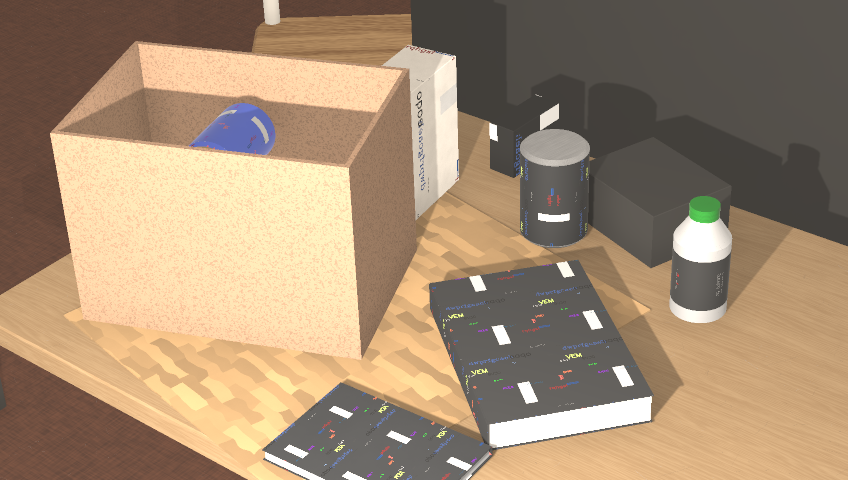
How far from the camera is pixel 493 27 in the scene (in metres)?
2.114

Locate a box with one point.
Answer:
(518,129)

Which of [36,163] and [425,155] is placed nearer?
[425,155]

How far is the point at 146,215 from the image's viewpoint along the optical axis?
160.8cm

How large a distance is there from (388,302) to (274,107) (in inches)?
9.36

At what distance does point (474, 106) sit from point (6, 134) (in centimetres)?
176.9

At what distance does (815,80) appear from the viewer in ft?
6.057

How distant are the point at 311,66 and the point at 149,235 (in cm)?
24.3

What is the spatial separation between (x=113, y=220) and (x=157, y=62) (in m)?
0.209

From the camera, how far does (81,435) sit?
278.9 centimetres

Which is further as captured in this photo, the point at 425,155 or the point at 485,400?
the point at 425,155

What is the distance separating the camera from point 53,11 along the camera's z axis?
13.748 ft

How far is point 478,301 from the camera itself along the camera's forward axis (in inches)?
65.16

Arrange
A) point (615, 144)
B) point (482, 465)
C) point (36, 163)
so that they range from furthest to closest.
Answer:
point (36, 163), point (615, 144), point (482, 465)

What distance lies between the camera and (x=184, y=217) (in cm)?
159.7

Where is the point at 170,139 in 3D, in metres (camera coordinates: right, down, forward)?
(-0.274, -0.109, 1.796)

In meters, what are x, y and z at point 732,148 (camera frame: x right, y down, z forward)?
(0.365, -0.108, 1.962)

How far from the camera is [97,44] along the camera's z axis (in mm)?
4025

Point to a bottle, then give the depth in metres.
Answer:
(701, 263), 1.630 metres
